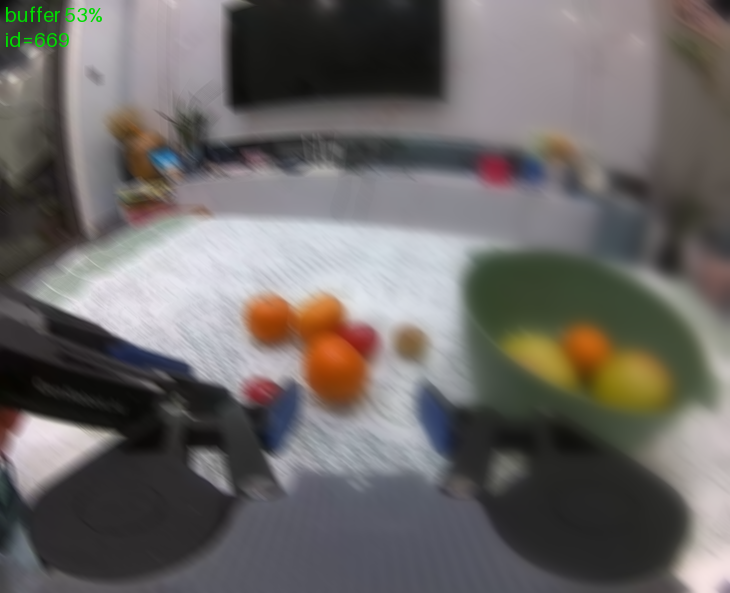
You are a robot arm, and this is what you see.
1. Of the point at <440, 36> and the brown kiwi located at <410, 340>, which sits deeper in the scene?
The point at <440, 36> is more distant.
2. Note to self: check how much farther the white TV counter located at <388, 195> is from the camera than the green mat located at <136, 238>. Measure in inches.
It's 37.7 inches farther away.
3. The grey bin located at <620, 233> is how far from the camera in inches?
Depth: 42.4 inches.
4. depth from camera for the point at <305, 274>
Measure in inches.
Somewhere near 16.4 inches.
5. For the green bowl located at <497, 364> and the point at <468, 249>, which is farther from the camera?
Looks like the point at <468, 249>.
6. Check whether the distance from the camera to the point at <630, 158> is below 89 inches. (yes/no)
yes
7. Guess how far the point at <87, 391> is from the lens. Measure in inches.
It's 3.2 inches away.
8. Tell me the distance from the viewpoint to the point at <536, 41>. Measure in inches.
The depth is 44.5 inches.
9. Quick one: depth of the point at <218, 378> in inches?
10.2 inches or so.
